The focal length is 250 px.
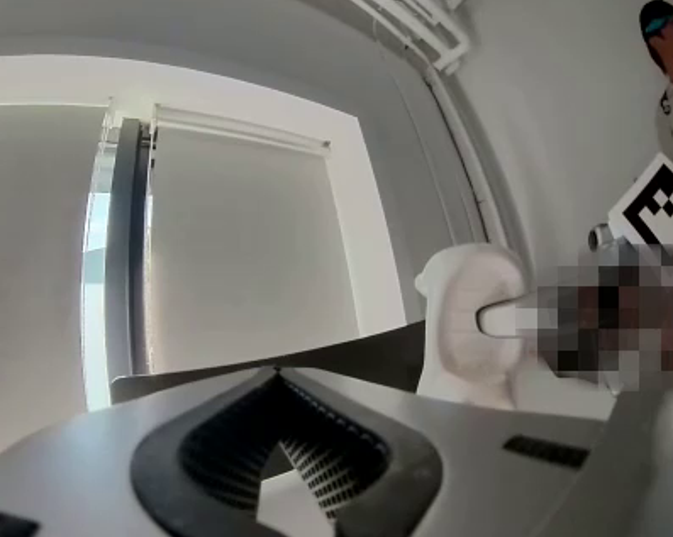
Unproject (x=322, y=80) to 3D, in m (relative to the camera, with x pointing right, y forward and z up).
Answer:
(-0.023, 0.876, 0.750)

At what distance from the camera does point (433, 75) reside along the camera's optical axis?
1.767 metres

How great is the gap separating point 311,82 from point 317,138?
229 millimetres

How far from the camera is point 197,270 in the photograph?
2.036ft

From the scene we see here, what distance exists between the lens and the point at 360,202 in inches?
36.77

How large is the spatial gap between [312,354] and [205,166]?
2.088ft

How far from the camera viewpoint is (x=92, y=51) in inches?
12.85

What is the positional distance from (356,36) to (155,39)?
1.313 meters

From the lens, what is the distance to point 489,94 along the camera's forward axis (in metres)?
1.834

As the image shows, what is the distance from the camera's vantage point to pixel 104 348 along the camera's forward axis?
45.9 centimetres

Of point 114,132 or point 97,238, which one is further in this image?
point 114,132

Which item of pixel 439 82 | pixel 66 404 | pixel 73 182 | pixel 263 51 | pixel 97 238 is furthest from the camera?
pixel 439 82

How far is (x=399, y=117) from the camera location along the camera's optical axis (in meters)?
1.205

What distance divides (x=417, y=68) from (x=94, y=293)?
254.9 centimetres

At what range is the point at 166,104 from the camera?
588mm

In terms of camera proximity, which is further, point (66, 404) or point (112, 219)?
point (112, 219)

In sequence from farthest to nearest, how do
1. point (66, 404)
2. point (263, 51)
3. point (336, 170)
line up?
1. point (336, 170)
2. point (263, 51)
3. point (66, 404)

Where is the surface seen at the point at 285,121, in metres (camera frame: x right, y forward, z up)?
(-0.170, 0.844, 0.549)

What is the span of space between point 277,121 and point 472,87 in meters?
2.097

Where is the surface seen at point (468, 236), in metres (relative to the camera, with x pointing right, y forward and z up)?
(0.729, 1.377, 0.166)

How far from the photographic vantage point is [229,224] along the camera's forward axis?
0.705m

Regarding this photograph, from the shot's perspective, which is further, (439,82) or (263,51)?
(439,82)

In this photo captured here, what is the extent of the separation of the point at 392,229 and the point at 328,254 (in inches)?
9.48
